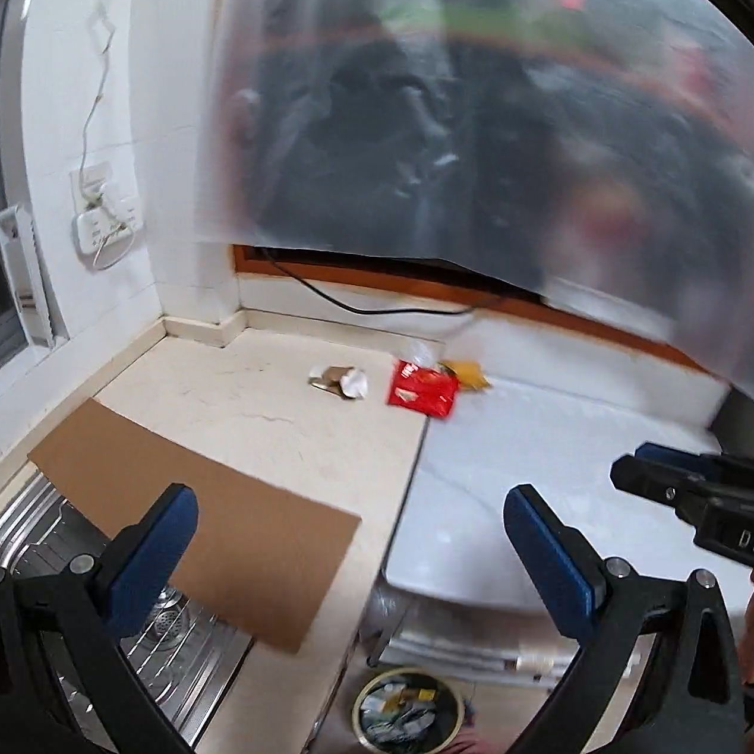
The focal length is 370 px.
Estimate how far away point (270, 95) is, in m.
0.368
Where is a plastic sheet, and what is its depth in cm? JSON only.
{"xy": [597, 146], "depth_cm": 28.7}
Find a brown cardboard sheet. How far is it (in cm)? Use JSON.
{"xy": [264, 557], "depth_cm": 33.1}
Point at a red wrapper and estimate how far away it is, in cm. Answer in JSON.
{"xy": [425, 390], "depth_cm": 52.5}
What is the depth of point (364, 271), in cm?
55.5
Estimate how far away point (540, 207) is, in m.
0.378
